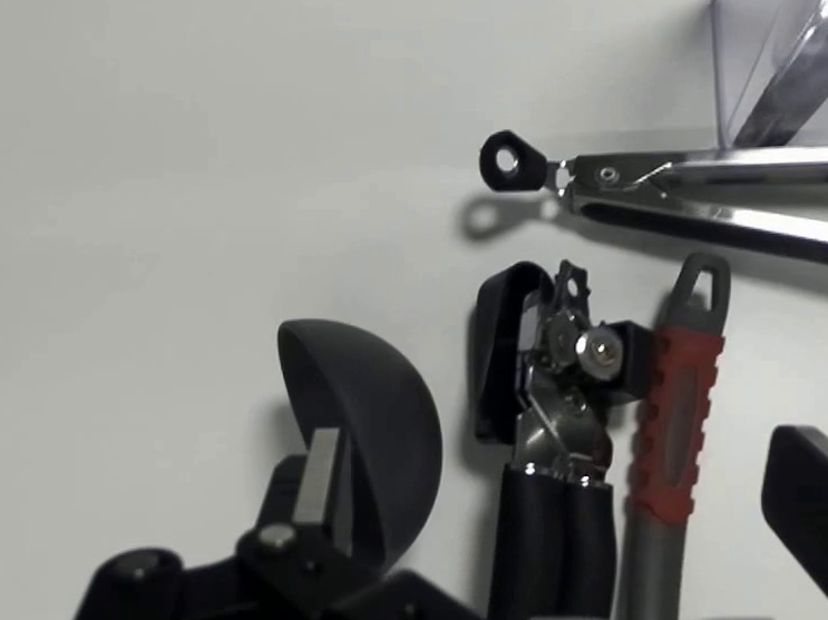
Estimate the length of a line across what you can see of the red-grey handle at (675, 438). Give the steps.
Real size: about 2.4 cm
Opposite edges: (635, 432), (703, 443)
Size in the image = sqrt((703 - 635)^2 + (443 - 432)^2) = 69 px
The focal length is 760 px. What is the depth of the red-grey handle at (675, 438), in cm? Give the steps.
Distance from the camera = focal length * real size / size in the image = 760 * 2.4 / 69 = 26.4 cm
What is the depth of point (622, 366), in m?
0.267
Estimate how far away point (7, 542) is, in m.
0.304
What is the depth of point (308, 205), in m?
0.333
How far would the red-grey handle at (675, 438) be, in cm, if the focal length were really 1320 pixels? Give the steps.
Distance from the camera = focal length * real size / size in the image = 1320 * 2.4 / 69 = 45.9 cm
